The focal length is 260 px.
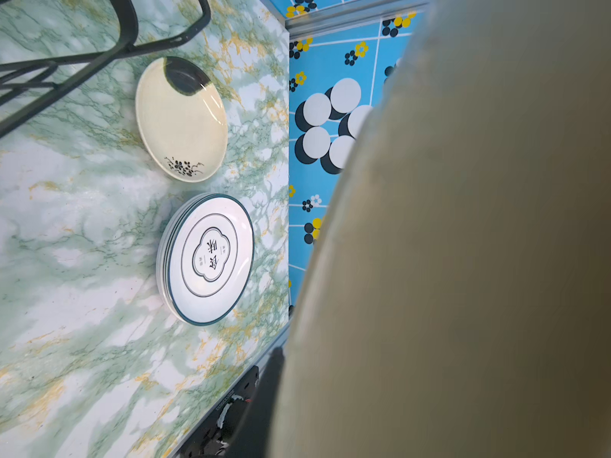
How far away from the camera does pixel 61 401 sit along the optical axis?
0.258 meters

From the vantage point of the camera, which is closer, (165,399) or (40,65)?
(40,65)

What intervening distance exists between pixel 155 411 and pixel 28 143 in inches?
13.26

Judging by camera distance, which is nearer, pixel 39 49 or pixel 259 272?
pixel 39 49

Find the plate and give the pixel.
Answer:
[492,237]

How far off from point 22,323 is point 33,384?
56 millimetres

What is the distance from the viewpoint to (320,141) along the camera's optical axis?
2.194 ft

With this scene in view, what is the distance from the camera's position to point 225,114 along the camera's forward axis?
396 millimetres

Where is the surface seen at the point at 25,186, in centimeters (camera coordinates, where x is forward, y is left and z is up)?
(21.3, 24.1, 3.5)

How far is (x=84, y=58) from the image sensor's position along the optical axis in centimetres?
22.7

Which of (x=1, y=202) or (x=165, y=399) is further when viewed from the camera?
(x=165, y=399)

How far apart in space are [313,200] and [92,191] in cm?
51.0

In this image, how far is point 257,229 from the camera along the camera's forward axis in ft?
1.798

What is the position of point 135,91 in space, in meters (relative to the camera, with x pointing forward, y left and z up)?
(0.284, 0.198, 0.150)

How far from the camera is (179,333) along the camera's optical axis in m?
0.383

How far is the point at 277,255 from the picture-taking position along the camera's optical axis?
63.9 cm

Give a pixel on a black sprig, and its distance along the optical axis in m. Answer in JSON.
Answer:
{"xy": [184, 166], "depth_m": 0.352}

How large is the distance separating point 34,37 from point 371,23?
0.609 metres

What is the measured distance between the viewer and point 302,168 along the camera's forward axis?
0.701 metres
